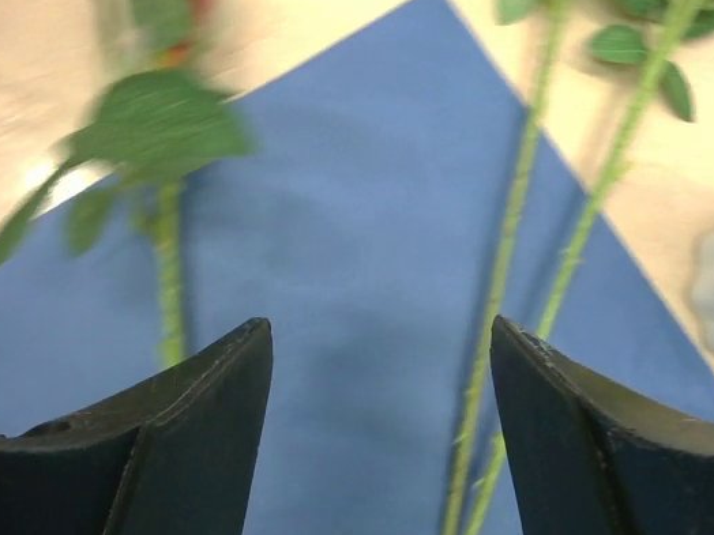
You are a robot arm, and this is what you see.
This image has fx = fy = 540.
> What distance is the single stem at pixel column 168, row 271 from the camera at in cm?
20.8cm
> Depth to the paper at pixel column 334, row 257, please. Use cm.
21.9cm
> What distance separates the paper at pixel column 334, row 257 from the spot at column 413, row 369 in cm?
5.6cm
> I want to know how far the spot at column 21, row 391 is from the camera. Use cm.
20.6cm
